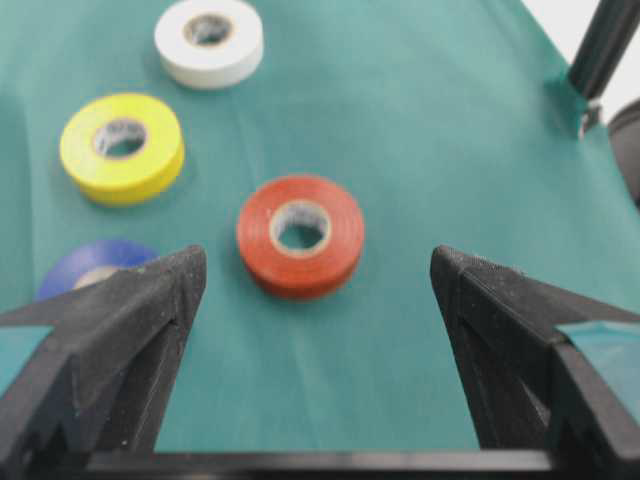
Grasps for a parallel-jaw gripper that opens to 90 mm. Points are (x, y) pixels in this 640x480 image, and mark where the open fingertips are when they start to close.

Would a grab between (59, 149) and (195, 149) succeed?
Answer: Yes

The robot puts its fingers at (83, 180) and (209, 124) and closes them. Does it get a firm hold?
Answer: No

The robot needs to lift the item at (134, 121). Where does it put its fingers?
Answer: [[56, 175], [191, 132]]

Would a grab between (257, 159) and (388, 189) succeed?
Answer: No

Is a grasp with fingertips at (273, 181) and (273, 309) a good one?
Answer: Yes

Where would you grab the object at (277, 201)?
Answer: [[225, 241], [376, 241]]

